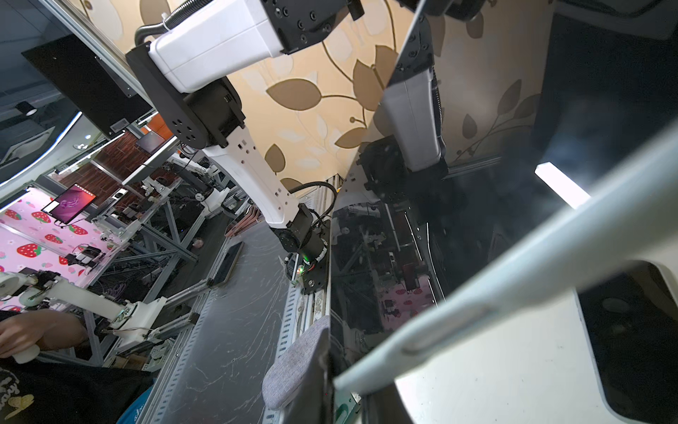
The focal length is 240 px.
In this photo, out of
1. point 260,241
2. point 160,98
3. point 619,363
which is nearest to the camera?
point 619,363

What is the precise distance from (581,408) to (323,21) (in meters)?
0.411

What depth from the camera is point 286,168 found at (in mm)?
820

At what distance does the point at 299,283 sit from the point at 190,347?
1.284ft

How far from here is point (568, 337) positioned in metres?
0.266

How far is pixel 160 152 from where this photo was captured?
88.4 cm

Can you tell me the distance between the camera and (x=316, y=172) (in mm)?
830

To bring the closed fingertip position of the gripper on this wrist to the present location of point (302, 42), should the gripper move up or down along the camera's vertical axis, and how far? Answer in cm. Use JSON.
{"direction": "up", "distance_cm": 18.4}

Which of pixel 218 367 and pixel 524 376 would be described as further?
pixel 218 367

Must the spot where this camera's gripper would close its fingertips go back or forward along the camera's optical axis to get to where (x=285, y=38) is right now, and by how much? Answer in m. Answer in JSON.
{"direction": "forward", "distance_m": 0.112}

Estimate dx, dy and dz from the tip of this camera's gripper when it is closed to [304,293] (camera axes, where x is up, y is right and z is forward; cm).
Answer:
(-13.3, -9.5, 44.1)

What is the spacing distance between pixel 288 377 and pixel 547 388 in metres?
0.347

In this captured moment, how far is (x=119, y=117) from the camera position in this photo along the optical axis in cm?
72.5

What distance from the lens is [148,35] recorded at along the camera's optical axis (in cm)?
25.0

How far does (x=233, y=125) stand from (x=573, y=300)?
51.1 cm

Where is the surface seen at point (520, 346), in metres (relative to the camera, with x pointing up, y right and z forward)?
(-0.157, 0.207, 0.285)

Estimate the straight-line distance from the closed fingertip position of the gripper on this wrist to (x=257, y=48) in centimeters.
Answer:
23.8

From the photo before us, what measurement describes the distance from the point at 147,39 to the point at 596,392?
577 millimetres

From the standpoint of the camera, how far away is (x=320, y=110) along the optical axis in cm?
70.1

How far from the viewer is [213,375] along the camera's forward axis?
21.37 inches

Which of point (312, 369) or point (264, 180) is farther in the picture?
point (264, 180)

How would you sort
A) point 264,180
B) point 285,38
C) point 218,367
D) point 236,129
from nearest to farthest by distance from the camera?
point 285,38 < point 236,129 < point 264,180 < point 218,367

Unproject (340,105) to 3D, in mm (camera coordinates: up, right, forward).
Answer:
(275, -21, 692)

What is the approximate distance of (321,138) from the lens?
75.2 cm

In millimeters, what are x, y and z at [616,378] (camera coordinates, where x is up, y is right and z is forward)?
(-154, 256, 226)

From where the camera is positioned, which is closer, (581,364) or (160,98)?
(581,364)

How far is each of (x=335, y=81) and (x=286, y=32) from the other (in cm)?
48.5
